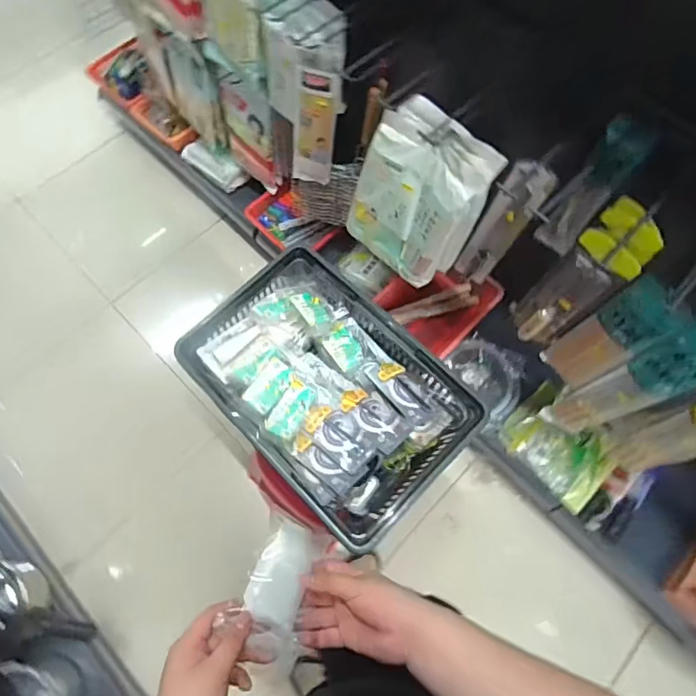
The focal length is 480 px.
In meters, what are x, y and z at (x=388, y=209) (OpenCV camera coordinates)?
(0.076, -0.277, 0.952)

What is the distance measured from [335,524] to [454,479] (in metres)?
0.776

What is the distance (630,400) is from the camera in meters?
0.901

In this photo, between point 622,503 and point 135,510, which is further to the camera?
point 135,510

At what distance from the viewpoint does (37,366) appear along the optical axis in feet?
4.598

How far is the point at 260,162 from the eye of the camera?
135.0 centimetres

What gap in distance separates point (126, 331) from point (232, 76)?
2.750 feet

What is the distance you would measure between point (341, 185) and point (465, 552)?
1.098 m

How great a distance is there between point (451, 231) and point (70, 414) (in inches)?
50.29

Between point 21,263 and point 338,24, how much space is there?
3.905 ft

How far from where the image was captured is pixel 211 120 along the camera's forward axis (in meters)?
1.300

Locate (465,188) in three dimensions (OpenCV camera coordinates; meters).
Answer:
(0.193, -0.270, 0.814)

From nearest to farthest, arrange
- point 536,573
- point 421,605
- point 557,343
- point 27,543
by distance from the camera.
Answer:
point 421,605, point 557,343, point 27,543, point 536,573

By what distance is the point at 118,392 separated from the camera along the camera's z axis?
58.79 inches

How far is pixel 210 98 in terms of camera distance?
1.228 m

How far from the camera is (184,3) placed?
3.201 ft

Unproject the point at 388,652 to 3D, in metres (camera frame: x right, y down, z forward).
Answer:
(0.037, 0.298, 0.482)

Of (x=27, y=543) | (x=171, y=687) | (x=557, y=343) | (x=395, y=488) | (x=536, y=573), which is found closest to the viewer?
(x=171, y=687)

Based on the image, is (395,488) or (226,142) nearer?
(395,488)

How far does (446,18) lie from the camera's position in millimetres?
1048

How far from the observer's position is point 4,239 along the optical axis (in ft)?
4.718

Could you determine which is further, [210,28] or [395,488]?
[210,28]

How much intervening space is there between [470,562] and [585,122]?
46.30 inches
